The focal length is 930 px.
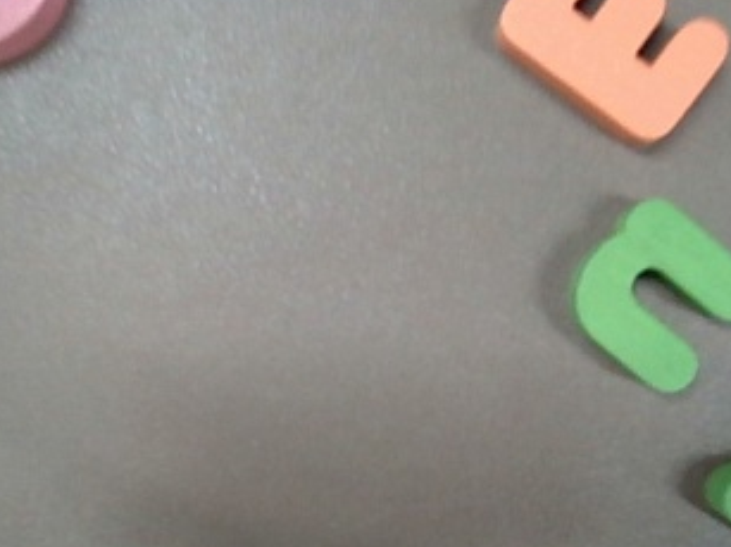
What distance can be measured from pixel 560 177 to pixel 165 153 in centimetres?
6.4

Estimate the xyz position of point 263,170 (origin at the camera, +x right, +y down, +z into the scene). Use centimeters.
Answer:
(-1.7, -1.6, 15.2)

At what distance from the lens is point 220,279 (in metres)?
0.151

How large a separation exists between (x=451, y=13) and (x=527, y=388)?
6.1cm

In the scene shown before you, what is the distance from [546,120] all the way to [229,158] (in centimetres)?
5.1

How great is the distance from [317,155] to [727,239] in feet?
0.220

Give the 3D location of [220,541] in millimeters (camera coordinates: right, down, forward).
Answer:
(-24, 45, 150)

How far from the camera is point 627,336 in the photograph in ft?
0.471

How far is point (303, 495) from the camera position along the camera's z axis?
0.494 ft

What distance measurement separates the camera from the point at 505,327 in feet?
0.496

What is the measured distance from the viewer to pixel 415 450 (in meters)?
0.151

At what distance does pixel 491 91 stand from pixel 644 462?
2.56 inches

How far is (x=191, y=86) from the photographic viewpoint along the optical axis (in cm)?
15.2

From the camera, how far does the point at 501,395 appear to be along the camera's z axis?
0.151 m

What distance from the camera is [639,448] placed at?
150 mm

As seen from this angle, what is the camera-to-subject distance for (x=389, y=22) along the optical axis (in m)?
0.152

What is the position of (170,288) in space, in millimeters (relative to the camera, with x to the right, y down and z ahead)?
(-32, 3, 152)

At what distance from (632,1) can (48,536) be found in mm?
126
